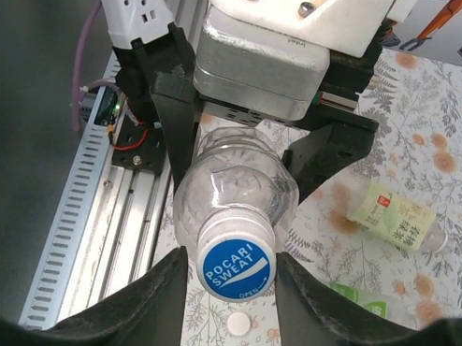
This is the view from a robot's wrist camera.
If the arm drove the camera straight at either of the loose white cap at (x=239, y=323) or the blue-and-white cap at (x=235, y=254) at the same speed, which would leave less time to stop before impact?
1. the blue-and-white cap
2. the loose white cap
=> 1
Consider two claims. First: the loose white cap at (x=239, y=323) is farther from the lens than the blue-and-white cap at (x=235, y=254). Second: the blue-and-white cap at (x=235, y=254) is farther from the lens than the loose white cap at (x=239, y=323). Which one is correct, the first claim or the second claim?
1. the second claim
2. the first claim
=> 2
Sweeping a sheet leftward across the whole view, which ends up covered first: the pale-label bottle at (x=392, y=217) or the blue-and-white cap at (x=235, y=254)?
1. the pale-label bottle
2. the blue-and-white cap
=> 1
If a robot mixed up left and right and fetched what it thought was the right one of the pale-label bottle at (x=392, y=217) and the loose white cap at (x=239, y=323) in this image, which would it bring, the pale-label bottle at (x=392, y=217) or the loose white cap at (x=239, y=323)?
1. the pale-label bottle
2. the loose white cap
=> 2
